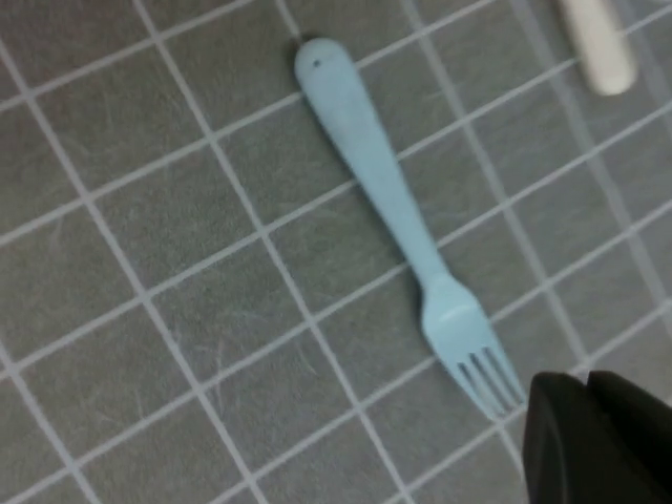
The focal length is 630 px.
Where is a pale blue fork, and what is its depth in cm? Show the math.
Position in the image: (405, 226)
Edges: (306, 42), (503, 417)
Size in pixels = √((503 − 306)² + (417 − 42)²) = 424 px
Real size ≈ 18.2 cm
Depth = focal length × real size / size in pixels = 630 × 18.2 / 424 = 27.0 cm
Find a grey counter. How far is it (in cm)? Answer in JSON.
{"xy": [138, 263], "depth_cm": 24.1}
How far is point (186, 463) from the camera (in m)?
0.245
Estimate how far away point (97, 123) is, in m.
0.238
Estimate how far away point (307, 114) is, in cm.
26.3
